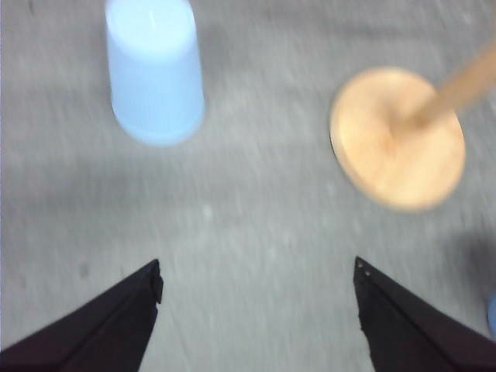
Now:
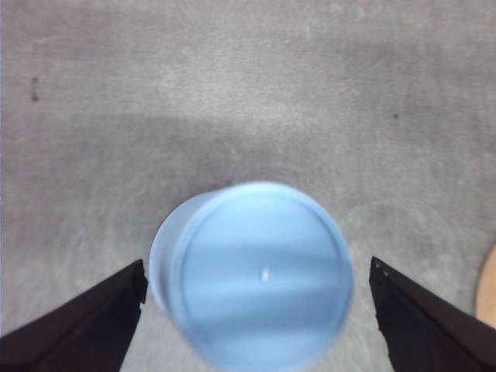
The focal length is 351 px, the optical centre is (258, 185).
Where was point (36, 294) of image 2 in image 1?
[45, 122]
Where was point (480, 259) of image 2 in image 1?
[331, 101]
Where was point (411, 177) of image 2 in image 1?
[281, 55]
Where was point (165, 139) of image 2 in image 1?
hidden
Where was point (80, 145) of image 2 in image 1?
[64, 41]
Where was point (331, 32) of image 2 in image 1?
out of view
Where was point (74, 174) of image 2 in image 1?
[62, 57]
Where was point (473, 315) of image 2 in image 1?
[328, 133]
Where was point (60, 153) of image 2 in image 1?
[53, 46]
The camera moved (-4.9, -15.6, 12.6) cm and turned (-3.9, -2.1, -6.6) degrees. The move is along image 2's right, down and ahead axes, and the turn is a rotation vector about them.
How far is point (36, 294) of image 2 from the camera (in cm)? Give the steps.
In image 1: (45, 122)
Lens distortion: small
With the camera's turn undone = (45, 122) rotated by (3.9, 2.1, 6.6) degrees = (69, 75)
Shift in y = 75 − 294 = -219 px
Pixels from centre = 75 − 185 = -110 px
Depth = (focal length × move down − pixels from centre × move ahead) / shift = (351 × (-15.6) − (-110) × 12.6) / (-219) = (-5475.6 − (-1386)) / (-219) = -4089.6 / (-219) = 18.7 cm
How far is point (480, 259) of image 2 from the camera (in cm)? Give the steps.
In image 1: (331, 101)
Lens distortion: small
With the camera's turn undone = (331, 101) rotated by (3.9, 2.1, 6.6) degrees = (357, 84)
Shift in y = 84 − 259 = -175 px
Pixels from centre = 84 − 185 = -101 px
Depth = (focal length × move down − pixels from centre × move ahead) / shift = (351 × (-15.6) − (-101) × 12.6) / (-175) = (-5475.6 − (-1272.6)) / (-175) = -4203 / (-175) = 24.0 cm
